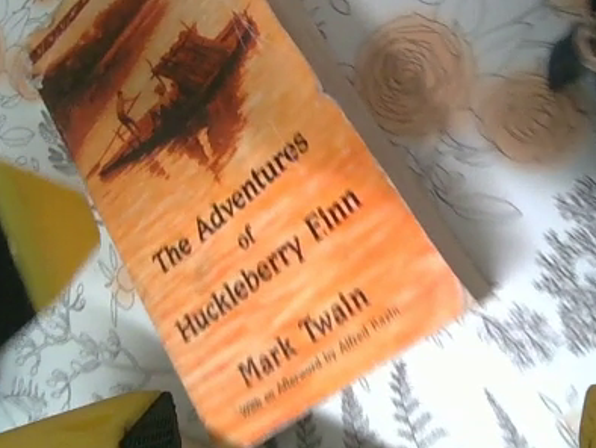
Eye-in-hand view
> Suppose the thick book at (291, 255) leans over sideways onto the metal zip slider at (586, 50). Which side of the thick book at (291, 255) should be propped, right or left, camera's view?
right
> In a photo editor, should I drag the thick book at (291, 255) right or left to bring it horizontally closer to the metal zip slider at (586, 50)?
right
